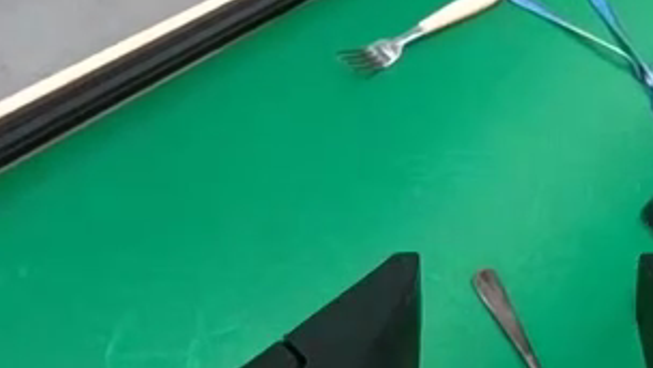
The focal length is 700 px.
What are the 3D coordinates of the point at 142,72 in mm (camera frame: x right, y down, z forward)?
(-124, -78, 515)

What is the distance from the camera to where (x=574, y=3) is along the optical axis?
0.644m

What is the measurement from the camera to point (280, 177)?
19.45 inches

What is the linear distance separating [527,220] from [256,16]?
0.264 meters

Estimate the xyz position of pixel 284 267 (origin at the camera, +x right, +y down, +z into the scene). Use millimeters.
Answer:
(-24, 53, 457)

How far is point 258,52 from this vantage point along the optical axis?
553 millimetres

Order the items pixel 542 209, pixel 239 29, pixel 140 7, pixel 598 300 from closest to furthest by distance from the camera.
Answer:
1. pixel 598 300
2. pixel 542 209
3. pixel 239 29
4. pixel 140 7

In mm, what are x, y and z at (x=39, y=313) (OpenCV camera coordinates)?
(-155, 71, 427)

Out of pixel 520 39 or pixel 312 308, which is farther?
pixel 520 39

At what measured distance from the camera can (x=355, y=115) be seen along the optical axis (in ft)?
1.745

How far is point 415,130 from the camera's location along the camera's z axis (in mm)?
531

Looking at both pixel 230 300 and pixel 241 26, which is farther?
pixel 241 26

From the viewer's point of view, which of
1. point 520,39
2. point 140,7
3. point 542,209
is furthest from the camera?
point 140,7

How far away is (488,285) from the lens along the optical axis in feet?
1.519

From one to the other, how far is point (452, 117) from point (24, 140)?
292 mm

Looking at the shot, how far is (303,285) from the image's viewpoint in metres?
0.452

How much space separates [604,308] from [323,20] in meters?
0.319

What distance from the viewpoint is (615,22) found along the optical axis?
0.635m

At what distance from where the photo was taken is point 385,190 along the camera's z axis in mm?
498

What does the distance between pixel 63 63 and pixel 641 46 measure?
1.295 m

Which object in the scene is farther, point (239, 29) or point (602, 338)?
point (239, 29)

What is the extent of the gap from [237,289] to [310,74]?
0.185m

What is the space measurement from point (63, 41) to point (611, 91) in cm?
133.8
